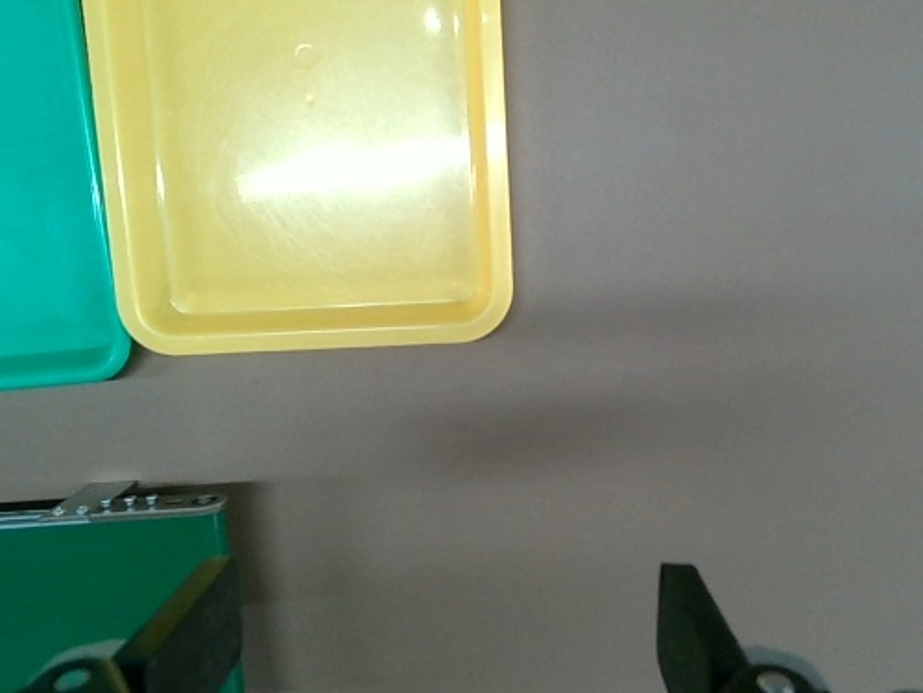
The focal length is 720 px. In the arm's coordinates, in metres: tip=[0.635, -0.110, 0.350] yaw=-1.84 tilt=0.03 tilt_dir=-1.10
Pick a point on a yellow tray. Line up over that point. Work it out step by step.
Yellow tray: pixel (296, 30)
Where the gripper would land: (471, 358)
Error right in the picture ≈ -0.113 m
Error up in the picture ≈ 0.226 m
Picture right, in the arm's axes = (cos(yaw), sin(yaw)) = (cos(-1.84), sin(-1.84)) = (-0.266, -0.964)
Picture up, in the arm's axes = (-sin(yaw), cos(yaw)) = (0.964, -0.266)
Move = error right * picture right + error up * picture up = -0.113 * (-0.266, -0.964) + 0.226 * (0.964, -0.266) = (0.248, 0.049) m
New position = tip + move = (0.635, -0.110) + (0.248, 0.049) = (0.883, -0.061) m
Distance to move = sqrt(0.248^2 + 0.049^2) = 0.253 m
Lined up to begin with (within 0.02 m)? 0.253 >= 0.02, so no
